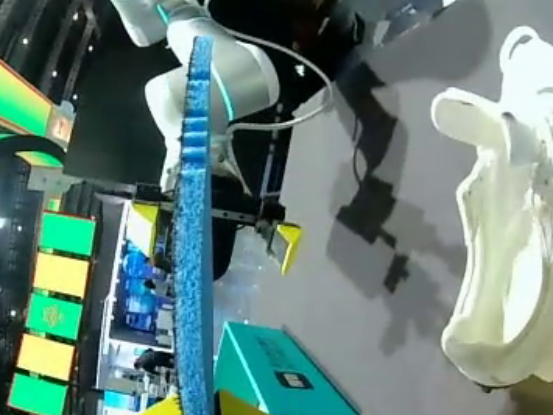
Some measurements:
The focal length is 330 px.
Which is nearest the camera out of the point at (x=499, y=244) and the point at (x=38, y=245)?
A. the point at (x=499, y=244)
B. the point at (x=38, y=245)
A
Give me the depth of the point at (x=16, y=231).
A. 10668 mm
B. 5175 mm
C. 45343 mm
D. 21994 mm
B
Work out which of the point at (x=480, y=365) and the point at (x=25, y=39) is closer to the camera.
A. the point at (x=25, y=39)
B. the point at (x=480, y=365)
B
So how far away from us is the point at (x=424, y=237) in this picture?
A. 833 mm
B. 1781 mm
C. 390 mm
C
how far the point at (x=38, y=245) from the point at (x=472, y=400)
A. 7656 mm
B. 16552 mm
A
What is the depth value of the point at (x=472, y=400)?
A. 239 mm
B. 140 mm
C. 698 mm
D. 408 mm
A
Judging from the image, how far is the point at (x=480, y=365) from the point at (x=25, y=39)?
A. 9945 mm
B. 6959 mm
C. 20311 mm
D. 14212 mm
B
